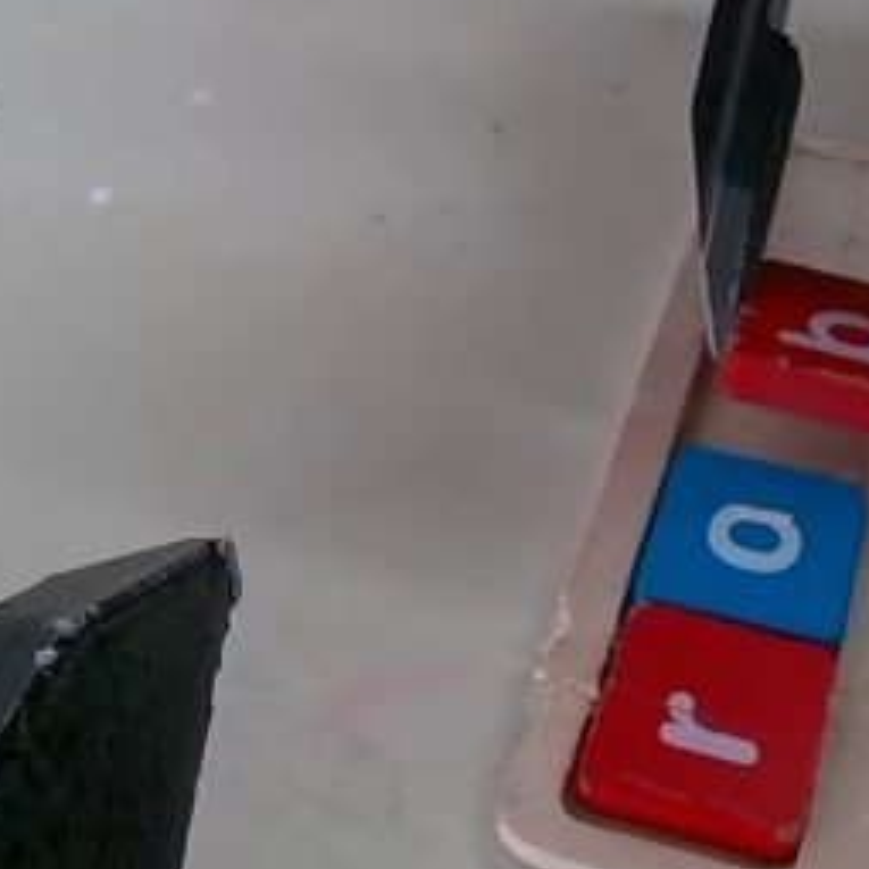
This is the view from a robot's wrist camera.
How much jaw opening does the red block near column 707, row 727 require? The red block near column 707, row 727 is roughly 3.0 centimetres across.
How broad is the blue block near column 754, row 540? The blue block near column 754, row 540 is approximately 3.0 centimetres in width.
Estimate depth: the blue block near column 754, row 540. The estimated depth of the blue block near column 754, row 540 from the camera is 19.9 centimetres.
